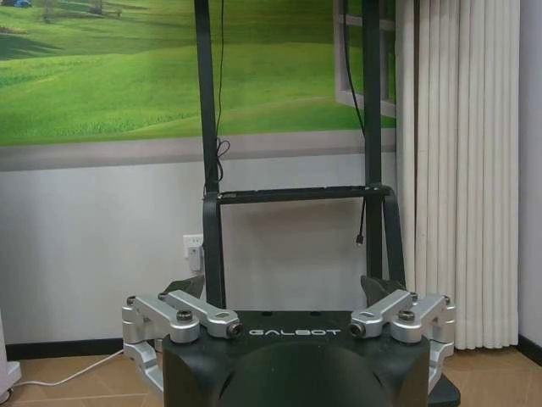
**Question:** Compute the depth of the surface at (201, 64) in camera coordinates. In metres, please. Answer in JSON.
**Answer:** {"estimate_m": 0.970}

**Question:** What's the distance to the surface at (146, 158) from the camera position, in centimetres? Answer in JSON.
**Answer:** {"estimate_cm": 113.2}

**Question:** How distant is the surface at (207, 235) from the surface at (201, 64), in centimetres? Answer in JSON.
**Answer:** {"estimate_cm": 50.3}

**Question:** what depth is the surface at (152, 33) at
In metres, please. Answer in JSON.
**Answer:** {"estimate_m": 1.083}

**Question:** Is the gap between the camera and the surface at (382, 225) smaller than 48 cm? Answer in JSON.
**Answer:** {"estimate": false}

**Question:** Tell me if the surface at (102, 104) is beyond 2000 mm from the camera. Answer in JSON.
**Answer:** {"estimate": false}

